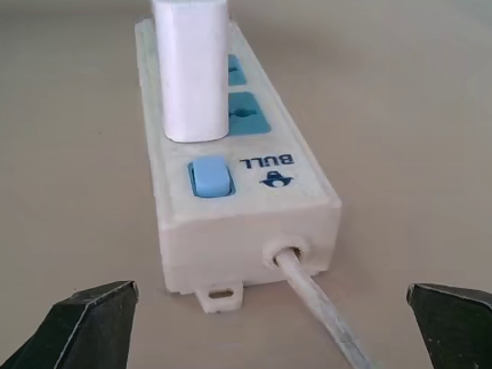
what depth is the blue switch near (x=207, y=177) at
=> 14.6 cm
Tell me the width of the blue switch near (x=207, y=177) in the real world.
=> 1.3 cm
